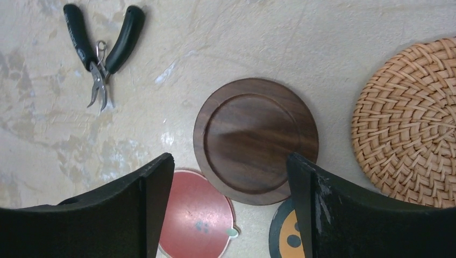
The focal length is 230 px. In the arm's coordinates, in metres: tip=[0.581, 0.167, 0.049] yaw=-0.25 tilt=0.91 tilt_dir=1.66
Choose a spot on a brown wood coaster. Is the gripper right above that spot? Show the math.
Brown wood coaster: at (255, 126)
Spot straight below the gripper: (240, 152)
Gap right in the picture ~ 0.012 m
Gap up in the picture ~ 0.019 m
Picture right, in the arm's axes = (cos(yaw), sin(yaw)) = (cos(-0.25), sin(-0.25)) = (0.969, -0.247)
Picture up, in the arm's axes = (-sin(yaw), cos(yaw)) = (0.247, 0.969)
Move = gap right * picture right + gap up * picture up = 0.012 * (0.969, -0.247) + 0.019 * (0.247, 0.969) = (0.016, 0.015) m
Goal = tip + move = (0.581, 0.167) + (0.016, 0.015) = (0.597, 0.182) m
Distance to move = sqrt(0.016**2 + 0.015**2) = 0.022 m
Lined up (within 0.02 m)? 0.022 >= 0.02, so no
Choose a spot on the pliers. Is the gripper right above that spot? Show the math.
Pliers: at (101, 70)
Spot straight below the gripper: (240, 152)
Gap right in the picture ~ -0.128 m
Gap up in the picture ~ 0.068 m
Picture right, in the arm's axes = (cos(yaw), sin(yaw)) = (cos(-0.25), sin(-0.25)) = (0.969, -0.247)
Picture up, in the arm's axes = (-sin(yaw), cos(yaw)) = (0.247, 0.969)
Move = gap right * picture right + gap up * picture up = -0.128 * (0.969, -0.247) + 0.068 * (0.247, 0.969) = (-0.107, 0.098) m
Goal = tip + move = (0.581, 0.167) + (-0.107, 0.098) = (0.474, 0.265) m
Distance to move = sqrt((-0.107)**2 + 0.098**2) = 0.145 m
Lined up (within 0.02 m)? 0.145 >= 0.02, so no
